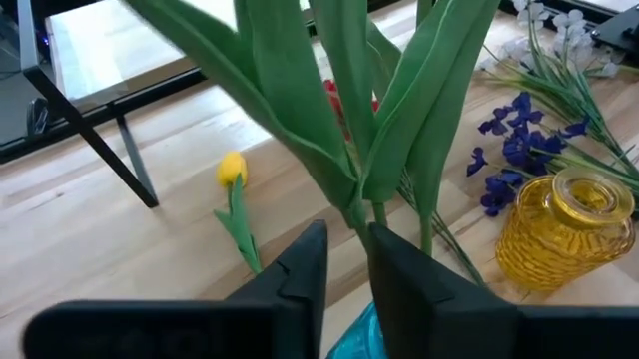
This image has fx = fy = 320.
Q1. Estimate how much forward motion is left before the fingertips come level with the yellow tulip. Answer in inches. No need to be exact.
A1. 9

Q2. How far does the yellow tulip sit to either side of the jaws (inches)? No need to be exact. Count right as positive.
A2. -4

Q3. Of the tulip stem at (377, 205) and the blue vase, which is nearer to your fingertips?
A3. tulip stem

